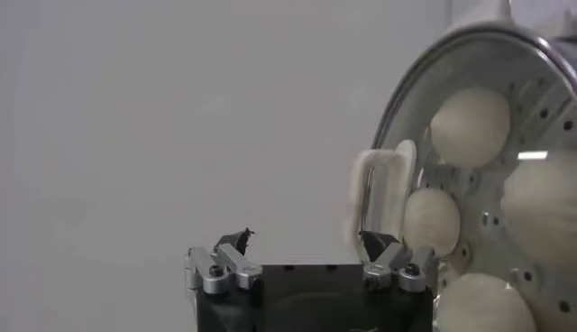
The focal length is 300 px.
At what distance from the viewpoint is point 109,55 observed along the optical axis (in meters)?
0.564

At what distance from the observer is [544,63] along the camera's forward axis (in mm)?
226

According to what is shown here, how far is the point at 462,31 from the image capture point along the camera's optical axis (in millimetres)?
237

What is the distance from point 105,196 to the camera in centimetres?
54.1

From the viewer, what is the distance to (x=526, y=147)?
0.246 meters

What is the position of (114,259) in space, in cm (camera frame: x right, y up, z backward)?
(-31.9, -16.7, -53.3)

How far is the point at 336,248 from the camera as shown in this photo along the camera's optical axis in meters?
0.591

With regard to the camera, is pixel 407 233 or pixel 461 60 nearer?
pixel 461 60

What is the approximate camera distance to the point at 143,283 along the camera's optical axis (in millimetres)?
536

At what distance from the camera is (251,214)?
57.4 centimetres

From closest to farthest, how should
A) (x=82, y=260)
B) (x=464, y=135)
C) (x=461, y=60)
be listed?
1. (x=461, y=60)
2. (x=464, y=135)
3. (x=82, y=260)

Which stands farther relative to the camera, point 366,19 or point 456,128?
point 366,19

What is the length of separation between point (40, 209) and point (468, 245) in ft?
2.171

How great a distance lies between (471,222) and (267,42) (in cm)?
50.3

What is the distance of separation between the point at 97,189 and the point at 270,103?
36.2cm

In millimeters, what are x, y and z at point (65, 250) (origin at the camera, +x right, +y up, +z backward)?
(-401, -148, -523)

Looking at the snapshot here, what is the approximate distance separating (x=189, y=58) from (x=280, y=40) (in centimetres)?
18.9

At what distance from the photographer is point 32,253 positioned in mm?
515

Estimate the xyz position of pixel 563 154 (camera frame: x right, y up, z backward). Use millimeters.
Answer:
(197, 9, -212)

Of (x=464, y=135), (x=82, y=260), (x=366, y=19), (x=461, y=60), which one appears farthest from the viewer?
(x=366, y=19)

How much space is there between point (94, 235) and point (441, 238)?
0.561 m

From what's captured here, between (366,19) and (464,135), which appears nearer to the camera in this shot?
(464,135)

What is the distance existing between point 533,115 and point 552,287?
135 mm
